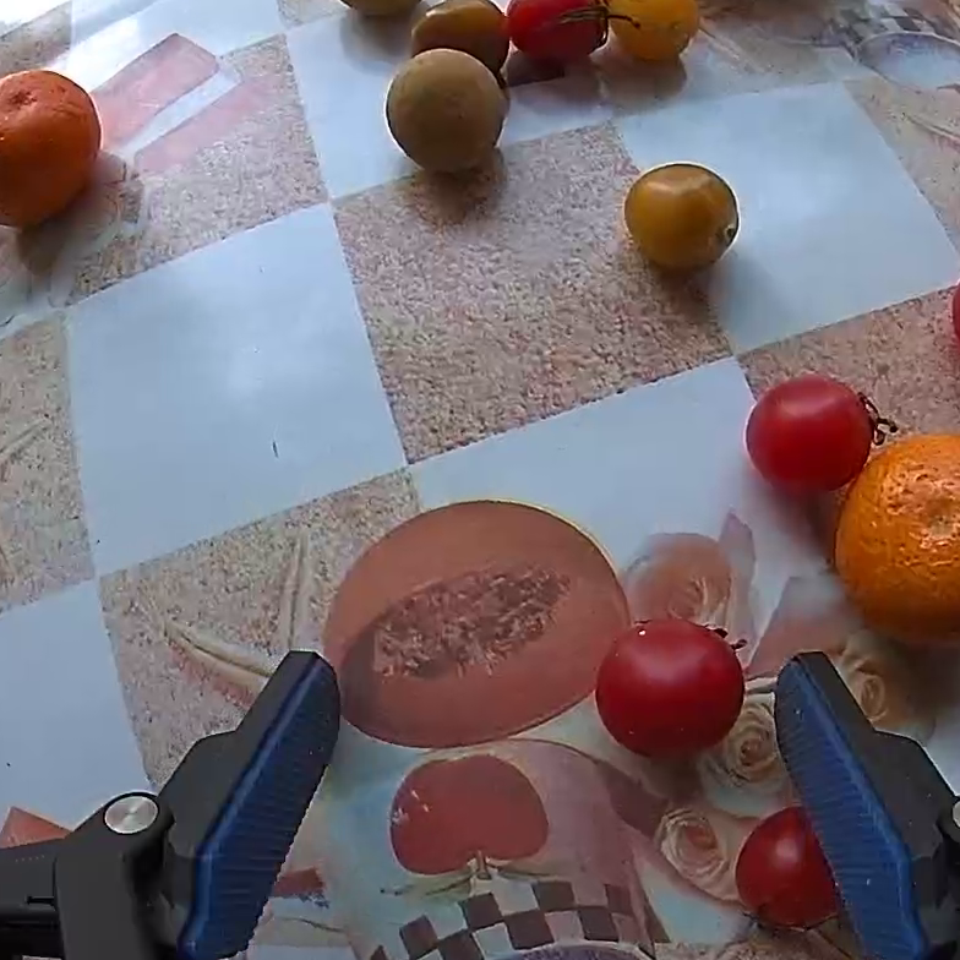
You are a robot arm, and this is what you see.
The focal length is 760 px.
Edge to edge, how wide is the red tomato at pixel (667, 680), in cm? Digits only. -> 2.2
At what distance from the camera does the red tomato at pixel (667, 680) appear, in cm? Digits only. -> 10.8
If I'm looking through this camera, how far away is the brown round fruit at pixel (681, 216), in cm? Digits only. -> 13.4
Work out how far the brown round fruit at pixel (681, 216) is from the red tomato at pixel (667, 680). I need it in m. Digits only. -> 0.082
